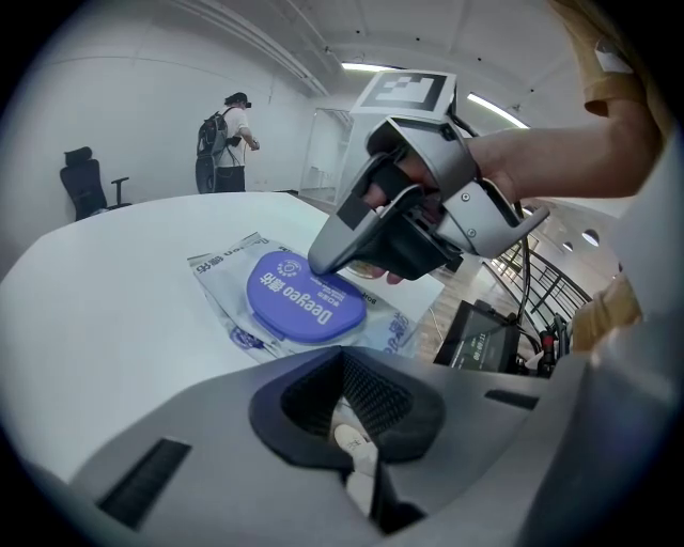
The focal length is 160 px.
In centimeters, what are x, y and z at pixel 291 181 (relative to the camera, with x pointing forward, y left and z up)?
(398.1, 133.4, 247.4)

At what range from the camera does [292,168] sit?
12.341 ft

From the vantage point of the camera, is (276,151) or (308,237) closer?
(308,237)

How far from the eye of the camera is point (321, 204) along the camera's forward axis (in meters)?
3.98

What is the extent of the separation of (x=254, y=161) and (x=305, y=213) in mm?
3516

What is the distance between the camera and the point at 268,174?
322.3 centimetres

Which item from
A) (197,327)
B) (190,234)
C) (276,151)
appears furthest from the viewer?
(276,151)

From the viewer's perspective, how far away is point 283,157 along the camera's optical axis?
331.3 cm

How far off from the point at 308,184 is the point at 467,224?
488.4 cm

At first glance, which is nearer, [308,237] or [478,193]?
[478,193]

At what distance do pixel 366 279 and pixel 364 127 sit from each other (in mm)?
4509

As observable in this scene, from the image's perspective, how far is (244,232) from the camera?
0.842 feet

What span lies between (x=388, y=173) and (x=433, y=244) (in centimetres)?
6.0

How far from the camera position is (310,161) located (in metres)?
3.89

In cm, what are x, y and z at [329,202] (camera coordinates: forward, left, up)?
(425.1, 28.7, 190.8)

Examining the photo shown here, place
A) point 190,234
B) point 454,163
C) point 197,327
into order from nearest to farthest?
point 454,163, point 197,327, point 190,234

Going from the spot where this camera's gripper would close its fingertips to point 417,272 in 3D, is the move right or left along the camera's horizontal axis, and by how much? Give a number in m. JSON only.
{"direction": "right", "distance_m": 0.057}

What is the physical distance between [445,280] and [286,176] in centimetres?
427.6

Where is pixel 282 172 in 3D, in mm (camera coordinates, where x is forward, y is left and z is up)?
(3556, 1438, 2484)

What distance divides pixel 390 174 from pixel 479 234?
0.238 feet

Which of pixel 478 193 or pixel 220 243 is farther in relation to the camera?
pixel 220 243

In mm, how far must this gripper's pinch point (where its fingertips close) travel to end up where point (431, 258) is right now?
90

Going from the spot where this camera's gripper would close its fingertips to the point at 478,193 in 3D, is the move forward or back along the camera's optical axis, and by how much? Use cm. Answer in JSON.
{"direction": "back", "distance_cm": 2.4}

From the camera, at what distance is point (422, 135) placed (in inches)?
3.44

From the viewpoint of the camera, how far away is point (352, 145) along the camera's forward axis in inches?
132.96

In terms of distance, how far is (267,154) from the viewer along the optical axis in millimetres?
2879

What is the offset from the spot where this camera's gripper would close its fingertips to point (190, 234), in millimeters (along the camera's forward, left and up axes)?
(99, 257, 115)
